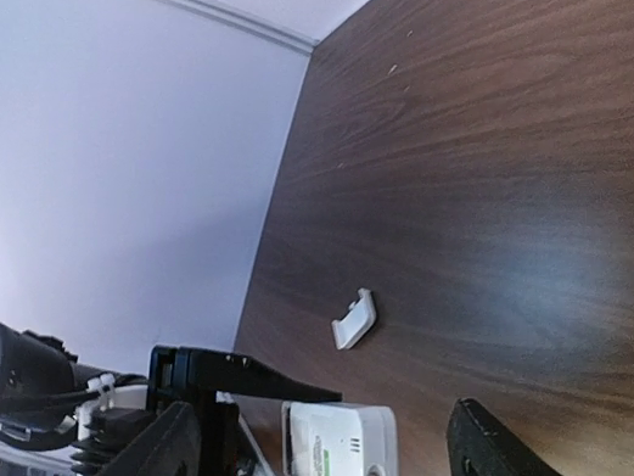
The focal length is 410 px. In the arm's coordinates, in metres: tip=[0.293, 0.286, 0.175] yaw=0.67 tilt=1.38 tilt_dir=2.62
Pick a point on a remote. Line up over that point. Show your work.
Remote: pixel (342, 459)
Spot straight below the gripper: (618, 413)
Offset right in the image ≈ -0.057 m
Offset up in the image ≈ -0.001 m
Image right, in the arm's axes = (cos(yaw), sin(yaw)) = (cos(0.67), sin(0.67)) = (0.784, 0.621)
Image up, in the arm's axes = (-sin(yaw), cos(yaw)) = (-0.621, 0.784)
Move = offset right × image right + offset up × image up = -0.057 × (0.784, 0.621) + (-0.001) × (-0.621, 0.784) = (-0.044, -0.036) m
Goal = tip + move = (0.293, 0.286) + (-0.044, -0.036) = (0.249, 0.250) m
Distance to move = √((-0.044)² + (-0.036)²) = 0.057 m
Lined up already (within 0.02 m)? 0.057 ≥ 0.02, so no
